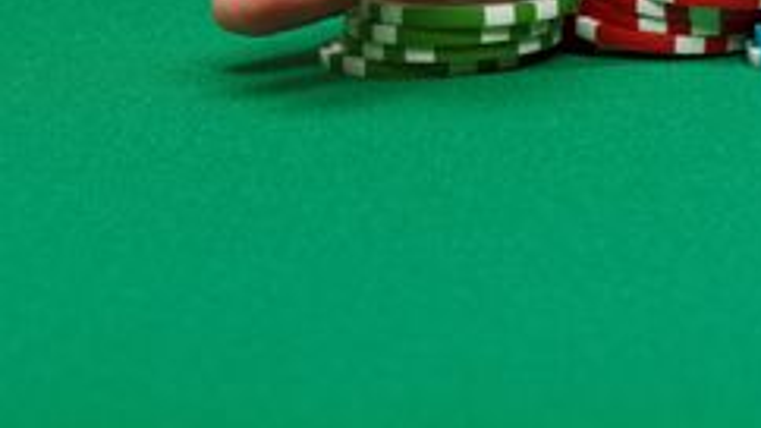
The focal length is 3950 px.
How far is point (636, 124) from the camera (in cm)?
64.9
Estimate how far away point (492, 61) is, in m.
0.688
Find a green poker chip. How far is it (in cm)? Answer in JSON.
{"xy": [451, 51], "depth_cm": 68.4}
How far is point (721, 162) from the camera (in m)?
0.627
